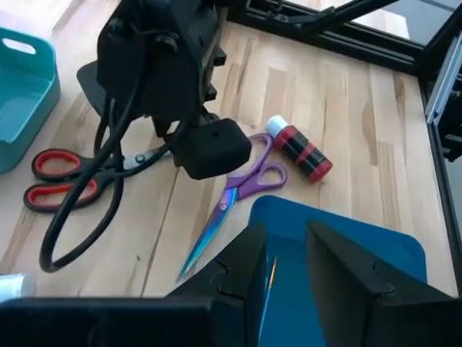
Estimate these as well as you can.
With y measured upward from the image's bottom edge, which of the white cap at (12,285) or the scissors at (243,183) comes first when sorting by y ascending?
The white cap.
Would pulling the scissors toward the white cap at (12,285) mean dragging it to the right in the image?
No.
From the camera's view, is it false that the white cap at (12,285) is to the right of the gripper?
Yes.
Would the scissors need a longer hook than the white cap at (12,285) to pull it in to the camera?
Yes.
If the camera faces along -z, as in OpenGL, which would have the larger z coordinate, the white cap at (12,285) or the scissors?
The white cap.
